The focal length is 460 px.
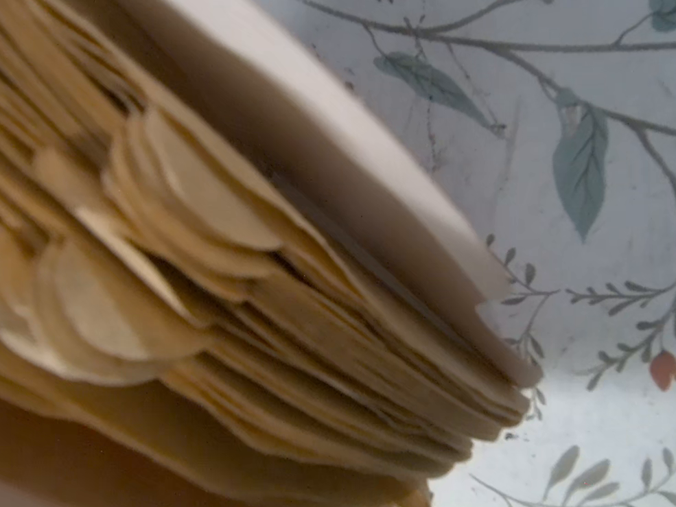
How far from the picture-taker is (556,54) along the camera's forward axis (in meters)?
0.140

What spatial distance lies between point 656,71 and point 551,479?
116 millimetres

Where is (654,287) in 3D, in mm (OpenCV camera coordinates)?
(92, 10, 134)

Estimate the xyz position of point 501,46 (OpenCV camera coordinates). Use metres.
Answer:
(0.048, -0.056, 0.142)

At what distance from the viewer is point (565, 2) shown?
0.458ft

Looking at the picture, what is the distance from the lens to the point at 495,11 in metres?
0.142

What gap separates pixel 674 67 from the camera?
0.443ft

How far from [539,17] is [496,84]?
0.021m

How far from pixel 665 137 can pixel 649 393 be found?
7.0 centimetres

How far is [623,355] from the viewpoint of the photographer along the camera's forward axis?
13.5 centimetres

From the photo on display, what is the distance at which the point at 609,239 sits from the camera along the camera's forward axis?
0.447ft

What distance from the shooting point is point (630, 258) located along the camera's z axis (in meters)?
0.135

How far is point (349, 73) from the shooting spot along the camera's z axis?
0.485 ft

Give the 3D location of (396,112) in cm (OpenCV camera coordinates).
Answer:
(1.8, -3.9, 14.6)

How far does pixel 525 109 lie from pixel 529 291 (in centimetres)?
5.0

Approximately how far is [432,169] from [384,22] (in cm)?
4.4

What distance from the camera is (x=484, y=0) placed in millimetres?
143
